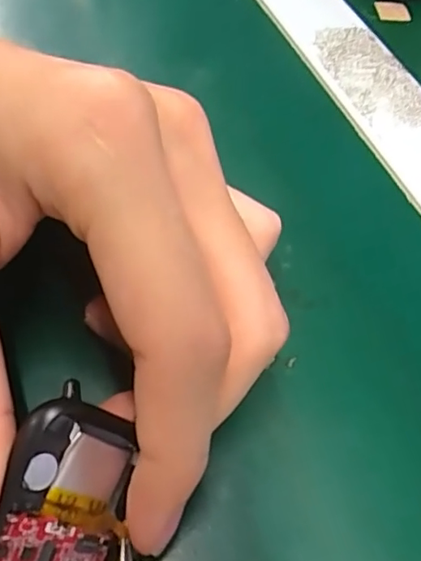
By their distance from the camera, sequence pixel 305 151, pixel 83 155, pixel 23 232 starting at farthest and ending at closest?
pixel 305 151
pixel 23 232
pixel 83 155

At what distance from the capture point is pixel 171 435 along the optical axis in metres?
0.109

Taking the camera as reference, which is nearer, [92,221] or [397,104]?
[92,221]

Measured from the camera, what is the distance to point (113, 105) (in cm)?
10.2

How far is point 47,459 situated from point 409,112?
0.628 ft

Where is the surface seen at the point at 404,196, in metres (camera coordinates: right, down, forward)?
(0.069, -0.030, 0.200)

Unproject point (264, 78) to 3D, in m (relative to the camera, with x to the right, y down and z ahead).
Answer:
(0.022, -0.081, 0.223)

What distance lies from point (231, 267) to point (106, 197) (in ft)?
0.114

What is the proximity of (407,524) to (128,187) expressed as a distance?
0.158 meters

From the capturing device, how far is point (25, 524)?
0.358ft

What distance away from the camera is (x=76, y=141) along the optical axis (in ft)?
0.331

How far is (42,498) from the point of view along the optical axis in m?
0.110

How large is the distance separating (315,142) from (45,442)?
15.0 centimetres

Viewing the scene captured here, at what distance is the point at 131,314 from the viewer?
0.338 feet

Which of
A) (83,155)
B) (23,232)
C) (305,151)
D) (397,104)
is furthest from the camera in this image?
(397,104)

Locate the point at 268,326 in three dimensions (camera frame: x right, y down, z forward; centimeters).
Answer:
(1.3, 1.0, 12.3)

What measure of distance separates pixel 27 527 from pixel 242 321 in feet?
0.196

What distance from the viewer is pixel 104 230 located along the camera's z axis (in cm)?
10.3

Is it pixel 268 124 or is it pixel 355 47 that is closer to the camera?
pixel 268 124

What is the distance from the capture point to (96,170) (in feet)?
0.330

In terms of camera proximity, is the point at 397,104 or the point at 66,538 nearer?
the point at 66,538

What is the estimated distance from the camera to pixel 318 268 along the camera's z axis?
0.601ft

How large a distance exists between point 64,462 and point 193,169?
0.068 m
